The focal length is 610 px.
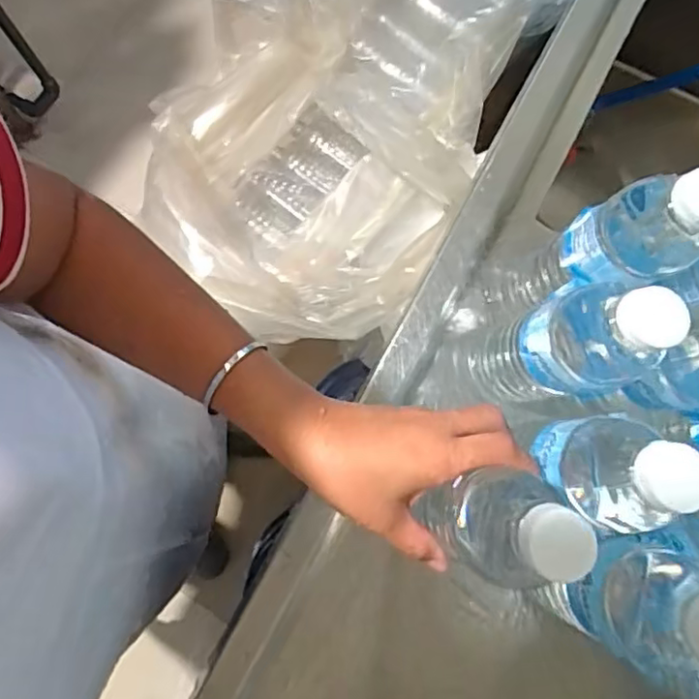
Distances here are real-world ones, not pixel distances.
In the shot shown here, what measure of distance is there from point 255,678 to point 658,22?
111.1 cm

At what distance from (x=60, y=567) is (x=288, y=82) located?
0.815m

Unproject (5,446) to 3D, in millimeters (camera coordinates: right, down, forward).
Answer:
(-121, 33, 210)

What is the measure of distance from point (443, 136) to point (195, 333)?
640 millimetres

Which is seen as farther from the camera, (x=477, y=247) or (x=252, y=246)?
(x=252, y=246)

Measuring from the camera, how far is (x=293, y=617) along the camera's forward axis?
18.31 inches

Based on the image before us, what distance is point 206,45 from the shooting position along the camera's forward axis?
5.154ft

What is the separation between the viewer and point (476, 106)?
0.847 meters

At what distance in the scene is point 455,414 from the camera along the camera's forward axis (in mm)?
377

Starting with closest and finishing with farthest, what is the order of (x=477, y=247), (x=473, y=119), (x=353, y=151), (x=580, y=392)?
(x=580, y=392), (x=477, y=247), (x=473, y=119), (x=353, y=151)

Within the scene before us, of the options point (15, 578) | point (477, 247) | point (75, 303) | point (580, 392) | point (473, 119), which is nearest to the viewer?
point (15, 578)

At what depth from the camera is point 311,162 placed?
107.4cm

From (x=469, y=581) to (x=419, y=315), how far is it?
20.0 cm

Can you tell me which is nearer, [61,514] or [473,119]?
[61,514]

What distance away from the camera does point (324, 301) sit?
2.712ft

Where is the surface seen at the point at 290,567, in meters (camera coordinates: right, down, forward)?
(-0.045, 0.155, 0.464)

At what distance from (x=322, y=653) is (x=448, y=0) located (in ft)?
2.814

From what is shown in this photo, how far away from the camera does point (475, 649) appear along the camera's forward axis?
47.8 cm

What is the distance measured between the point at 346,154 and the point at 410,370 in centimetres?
70.6

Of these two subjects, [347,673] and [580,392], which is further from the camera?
[347,673]

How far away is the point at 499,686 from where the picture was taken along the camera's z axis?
484 millimetres

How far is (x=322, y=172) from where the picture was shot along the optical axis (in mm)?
1085

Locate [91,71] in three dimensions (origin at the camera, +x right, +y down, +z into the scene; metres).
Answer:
(-0.752, -0.812, 1.640)
